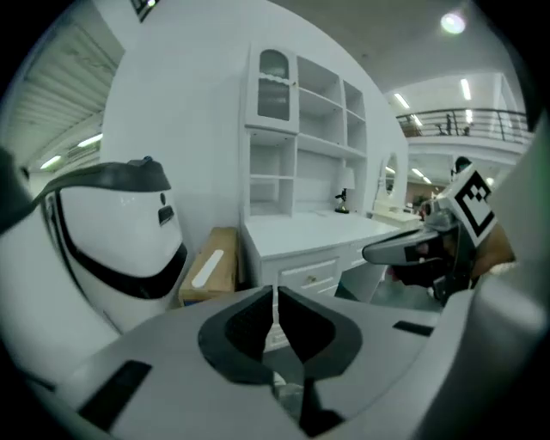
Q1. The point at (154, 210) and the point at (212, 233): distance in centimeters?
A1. Around 38.4 centimeters.

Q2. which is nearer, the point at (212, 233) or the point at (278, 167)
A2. It looks like the point at (212, 233) is nearer.

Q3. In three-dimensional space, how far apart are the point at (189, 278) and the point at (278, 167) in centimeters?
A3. Looks like 86.1 centimeters.

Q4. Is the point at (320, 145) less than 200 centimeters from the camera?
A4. Yes

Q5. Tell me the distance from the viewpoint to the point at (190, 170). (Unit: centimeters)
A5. Estimated at 73.6 centimeters.

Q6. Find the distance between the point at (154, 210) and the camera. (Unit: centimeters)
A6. Somewhere near 38.9 centimeters.

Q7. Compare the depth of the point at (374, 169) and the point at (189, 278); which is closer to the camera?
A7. The point at (189, 278), it seems.

